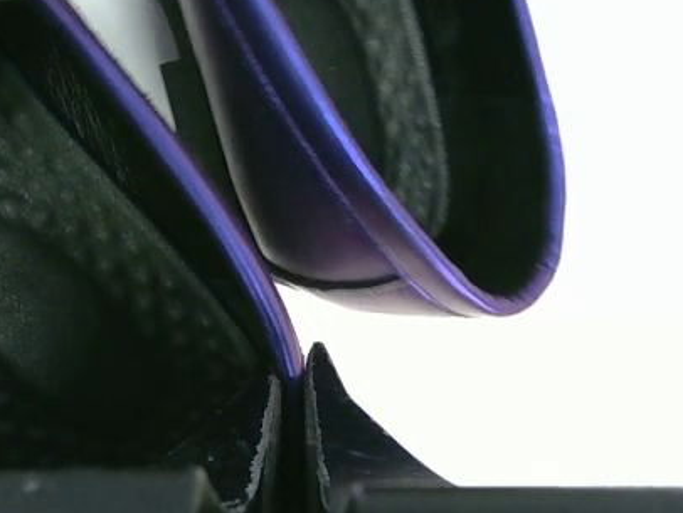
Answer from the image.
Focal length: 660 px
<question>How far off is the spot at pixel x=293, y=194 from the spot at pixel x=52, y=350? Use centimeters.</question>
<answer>Best guess: 6.8 cm.</answer>
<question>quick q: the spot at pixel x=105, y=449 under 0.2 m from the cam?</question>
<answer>Yep.</answer>
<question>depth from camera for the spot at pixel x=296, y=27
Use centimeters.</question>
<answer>Approximately 19.5 cm.</answer>
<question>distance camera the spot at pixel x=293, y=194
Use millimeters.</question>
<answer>It's about 162 mm away.</answer>
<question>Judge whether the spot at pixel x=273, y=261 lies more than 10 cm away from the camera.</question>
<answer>Yep.</answer>
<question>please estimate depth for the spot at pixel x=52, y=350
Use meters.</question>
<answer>Depth: 0.149 m.</answer>
